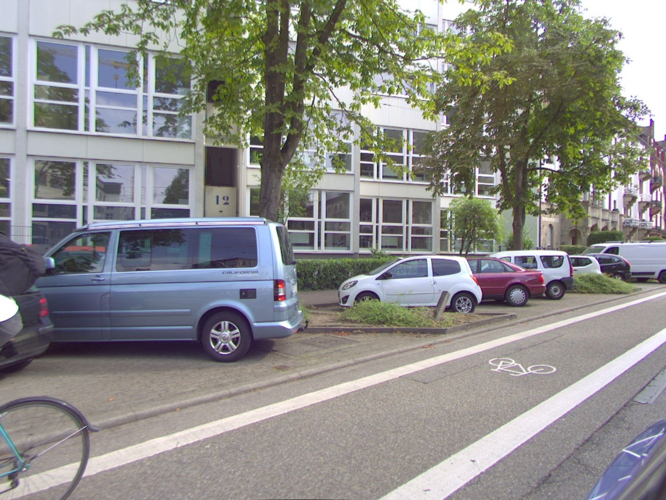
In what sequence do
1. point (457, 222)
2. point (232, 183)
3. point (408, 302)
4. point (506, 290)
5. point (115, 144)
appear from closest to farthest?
point (408, 302)
point (506, 290)
point (115, 144)
point (232, 183)
point (457, 222)

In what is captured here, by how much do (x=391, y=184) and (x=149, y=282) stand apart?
18.2 m

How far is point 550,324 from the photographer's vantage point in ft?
30.5

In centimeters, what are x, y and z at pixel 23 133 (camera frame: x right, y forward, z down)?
(-980, 1240, -356)

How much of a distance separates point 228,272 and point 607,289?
16.5 meters

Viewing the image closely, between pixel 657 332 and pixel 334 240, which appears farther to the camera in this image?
pixel 334 240

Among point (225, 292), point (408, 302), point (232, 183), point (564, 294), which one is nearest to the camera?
point (225, 292)

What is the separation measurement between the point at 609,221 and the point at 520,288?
33.1 m

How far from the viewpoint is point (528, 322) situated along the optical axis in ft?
31.1

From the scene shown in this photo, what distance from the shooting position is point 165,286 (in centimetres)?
558

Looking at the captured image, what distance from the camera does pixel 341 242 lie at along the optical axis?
67.6 feet

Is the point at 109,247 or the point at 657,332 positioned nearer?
the point at 109,247

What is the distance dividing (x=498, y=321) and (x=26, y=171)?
1425 cm

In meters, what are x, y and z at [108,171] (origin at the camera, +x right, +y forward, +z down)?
(-8.64, 15.24, -2.91)

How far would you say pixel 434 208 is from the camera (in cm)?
2342

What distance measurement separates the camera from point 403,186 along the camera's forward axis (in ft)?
74.3

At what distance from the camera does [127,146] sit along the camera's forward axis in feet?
43.8

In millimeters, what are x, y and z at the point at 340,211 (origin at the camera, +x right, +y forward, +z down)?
(352, 22186, -1965)

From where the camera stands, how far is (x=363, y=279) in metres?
10.5

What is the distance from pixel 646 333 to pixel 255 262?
7.58 metres

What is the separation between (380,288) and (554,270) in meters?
7.56

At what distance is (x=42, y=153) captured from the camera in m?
12.6
